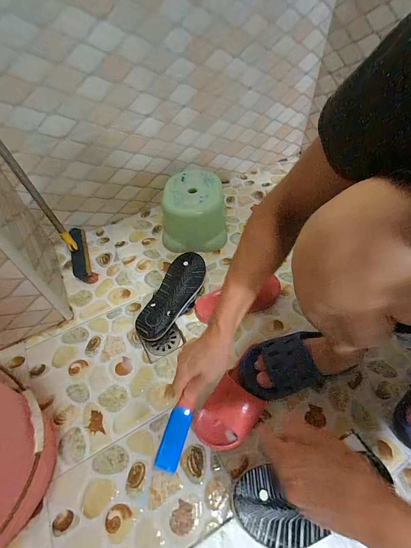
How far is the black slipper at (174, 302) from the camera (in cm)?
69.3
